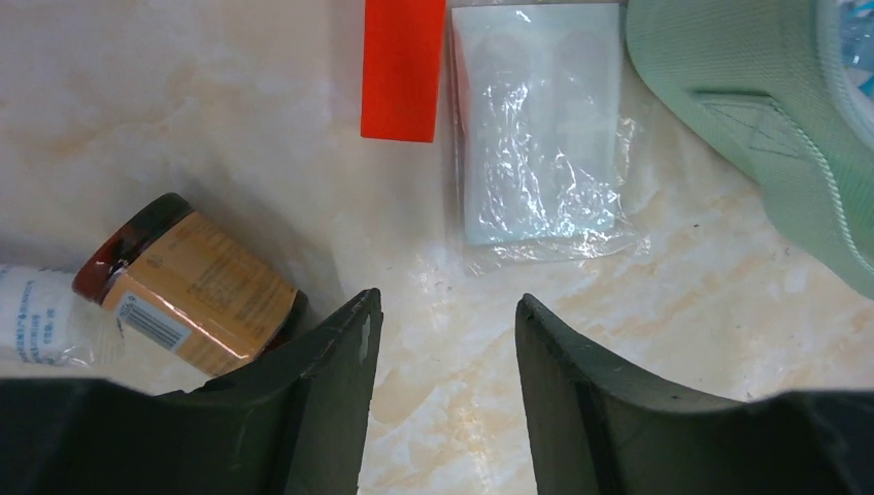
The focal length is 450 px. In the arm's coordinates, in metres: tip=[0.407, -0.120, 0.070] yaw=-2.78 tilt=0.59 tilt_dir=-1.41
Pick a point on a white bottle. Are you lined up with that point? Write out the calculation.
White bottle: at (59, 332)
Spot straight below the gripper: (429, 258)
Error right in the image ≈ -0.135 m
Error up in the image ≈ -0.012 m
Image right, in the arm's axes = (cos(yaw), sin(yaw)) = (cos(-2.78), sin(-2.78)) = (-0.935, -0.354)
Image up, in the arm's axes = (-sin(yaw), cos(yaw)) = (0.354, -0.935)
Move = error right × image right + error up × image up = -0.135 × (-0.935, -0.354) + (-0.012) × (0.354, -0.935) = (0.122, 0.059) m
Target = tip + move = (0.407, -0.120) + (0.122, 0.059) = (0.529, -0.061) m
Length of the move = √(0.122² + 0.059²) = 0.136 m
Lined up (within 0.02 m)? 0.136 ≥ 0.02, so no
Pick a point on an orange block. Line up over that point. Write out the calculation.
Orange block: at (402, 21)
Spot straight below the gripper: (429, 258)
Error right in the image ≈ -0.011 m
Error up in the image ≈ 0.090 m
Image right, in the arm's axes = (cos(yaw), sin(yaw)) = (cos(-2.78), sin(-2.78)) = (-0.935, -0.354)
Image up, in the arm's axes = (-sin(yaw), cos(yaw)) = (0.354, -0.935)
Move = error right × image right + error up × image up = -0.011 × (-0.935, -0.354) + 0.090 × (0.354, -0.935) = (0.042, -0.080) m
Target = tip + move = (0.407, -0.120) + (0.042, -0.080) = (0.449, -0.200) m
Length of the move = √(0.042² + (-0.080)²) = 0.090 m
Already lined up (within 0.02 m)? 0.090 ≥ 0.02, so no
